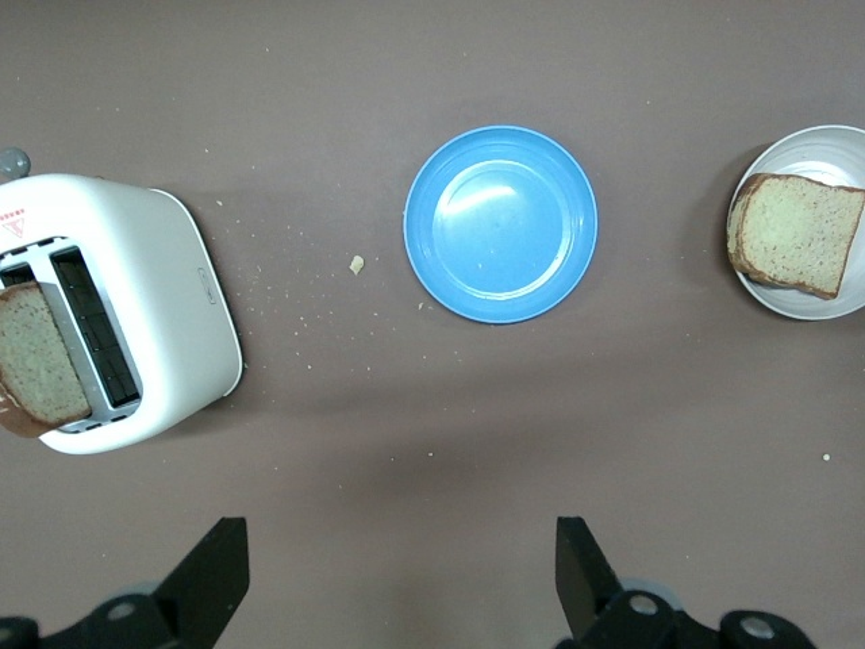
Along the gripper's own axes, the toaster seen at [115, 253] is offset from the fingertips by 23.9 centimetres to the left, 10.1 centimetres up and 24.8 centimetres forward.
In end-effector coordinates, the vertical delta from the gripper's pointing axis to the blue plate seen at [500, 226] is 13.7 centimetres up.
Relative to the end effector, the blue plate falls on the right.
The approach-axis offset between the TCP and the blue plate is 39.6 centimetres.
